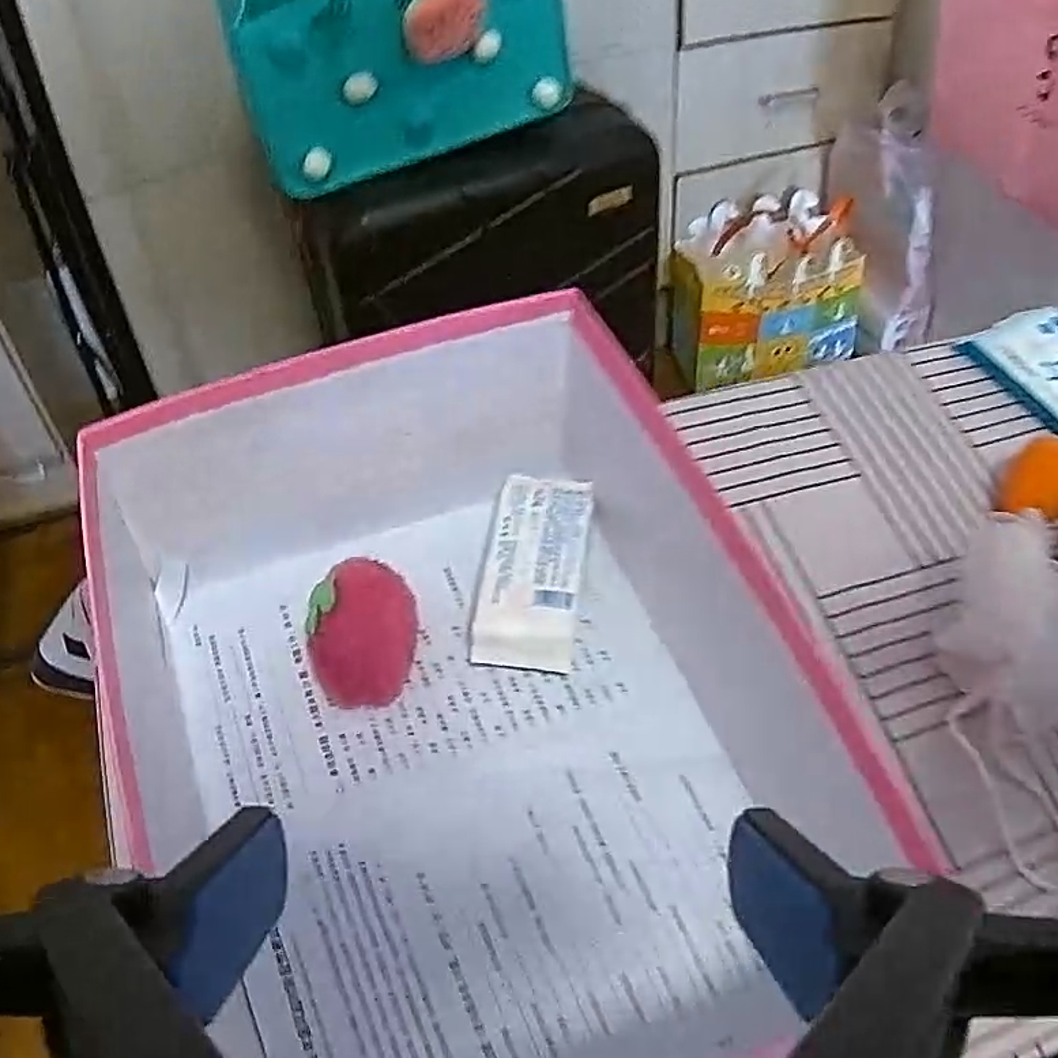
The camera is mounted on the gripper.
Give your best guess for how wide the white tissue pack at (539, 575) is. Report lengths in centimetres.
I'd put it at 4 cm.
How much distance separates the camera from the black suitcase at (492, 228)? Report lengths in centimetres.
Roughly 90 cm from the viewpoint.
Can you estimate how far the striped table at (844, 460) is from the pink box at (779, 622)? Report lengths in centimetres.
Around 21 cm.
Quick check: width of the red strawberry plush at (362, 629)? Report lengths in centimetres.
The red strawberry plush at (362, 629): about 4 cm.
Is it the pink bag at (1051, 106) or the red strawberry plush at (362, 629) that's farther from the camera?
It's the pink bag.
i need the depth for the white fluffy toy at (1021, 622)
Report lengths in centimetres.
About 37 cm from the camera.
